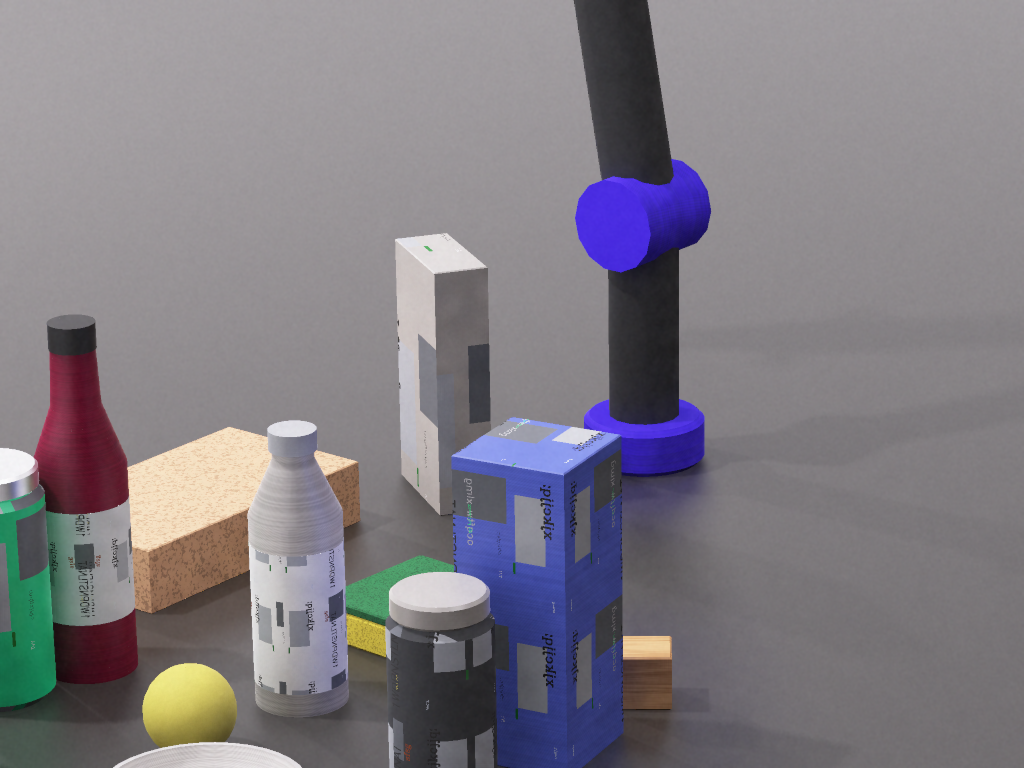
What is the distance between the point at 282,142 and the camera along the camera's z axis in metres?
3.500

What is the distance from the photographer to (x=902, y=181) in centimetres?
333.3

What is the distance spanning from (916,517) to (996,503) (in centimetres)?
6.4

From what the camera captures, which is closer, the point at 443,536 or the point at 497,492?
the point at 497,492

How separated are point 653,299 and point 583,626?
51.2 cm

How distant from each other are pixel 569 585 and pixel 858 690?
0.250m

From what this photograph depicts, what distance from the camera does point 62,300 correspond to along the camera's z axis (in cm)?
302.8

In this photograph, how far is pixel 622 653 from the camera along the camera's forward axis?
7.103 feet

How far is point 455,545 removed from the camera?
2.109 meters

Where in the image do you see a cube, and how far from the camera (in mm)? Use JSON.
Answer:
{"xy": [647, 673], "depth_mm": 2207}

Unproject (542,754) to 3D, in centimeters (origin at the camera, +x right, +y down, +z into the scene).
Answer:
(1.8, 21.9, 212.4)

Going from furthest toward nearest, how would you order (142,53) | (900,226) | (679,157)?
(142,53), (679,157), (900,226)

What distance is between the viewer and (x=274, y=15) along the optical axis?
4015 mm

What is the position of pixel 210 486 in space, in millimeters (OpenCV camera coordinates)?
(-208, 71, 2470)

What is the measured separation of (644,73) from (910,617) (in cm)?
45.1

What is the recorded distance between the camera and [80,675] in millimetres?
2265

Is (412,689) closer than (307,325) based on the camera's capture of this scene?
Yes

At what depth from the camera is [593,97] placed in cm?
255.1
